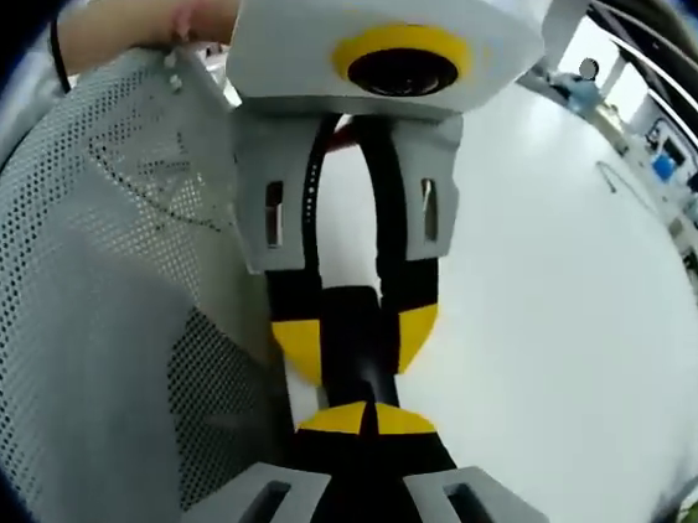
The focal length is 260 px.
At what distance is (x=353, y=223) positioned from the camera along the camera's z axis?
19.4 cm

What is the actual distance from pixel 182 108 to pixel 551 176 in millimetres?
428

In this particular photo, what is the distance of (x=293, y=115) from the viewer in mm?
77

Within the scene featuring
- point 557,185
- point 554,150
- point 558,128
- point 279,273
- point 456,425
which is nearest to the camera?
point 279,273

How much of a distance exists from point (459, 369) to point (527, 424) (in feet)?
0.238

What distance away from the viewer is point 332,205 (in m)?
0.202

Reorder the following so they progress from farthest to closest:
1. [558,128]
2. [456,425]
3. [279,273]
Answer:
[558,128]
[456,425]
[279,273]

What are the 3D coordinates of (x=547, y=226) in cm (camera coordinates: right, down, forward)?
(21.3, -4.2, 22.3)

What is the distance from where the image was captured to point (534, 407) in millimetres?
131

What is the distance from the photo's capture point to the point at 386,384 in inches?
4.96

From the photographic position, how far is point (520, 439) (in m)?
0.119

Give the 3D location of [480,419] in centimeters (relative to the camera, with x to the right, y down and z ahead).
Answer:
(8.2, 9.9, 12.8)

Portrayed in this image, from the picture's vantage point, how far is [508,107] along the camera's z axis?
40.1 cm

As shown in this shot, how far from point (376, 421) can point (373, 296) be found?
0.077 m

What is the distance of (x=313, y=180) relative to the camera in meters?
0.095

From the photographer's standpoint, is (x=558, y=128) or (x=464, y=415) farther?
(x=558, y=128)

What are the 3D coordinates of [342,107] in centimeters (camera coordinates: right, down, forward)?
(-0.3, -4.9, 7.3)

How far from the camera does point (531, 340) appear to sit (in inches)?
6.20

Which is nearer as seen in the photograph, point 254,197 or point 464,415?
point 254,197

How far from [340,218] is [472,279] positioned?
10.9 centimetres

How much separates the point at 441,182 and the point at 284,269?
0.238ft

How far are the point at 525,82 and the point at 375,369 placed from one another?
8.837 feet

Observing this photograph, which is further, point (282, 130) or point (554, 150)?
point (554, 150)
